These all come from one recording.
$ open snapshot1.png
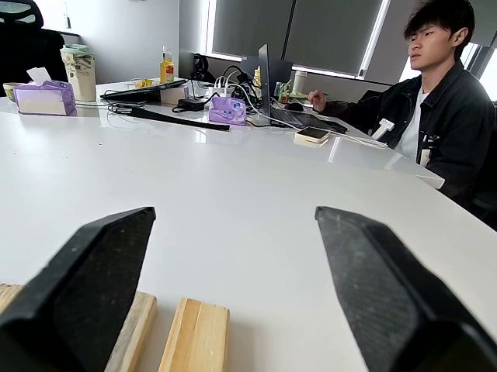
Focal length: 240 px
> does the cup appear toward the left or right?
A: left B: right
A
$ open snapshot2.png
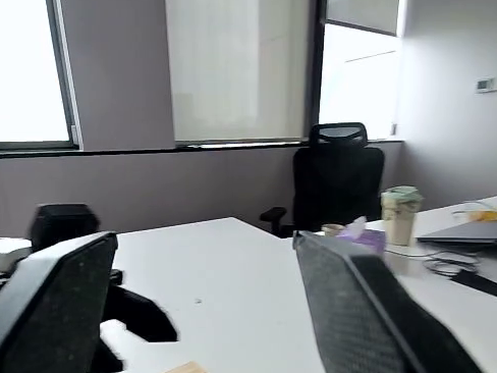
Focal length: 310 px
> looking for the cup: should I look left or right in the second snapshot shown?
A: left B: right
B
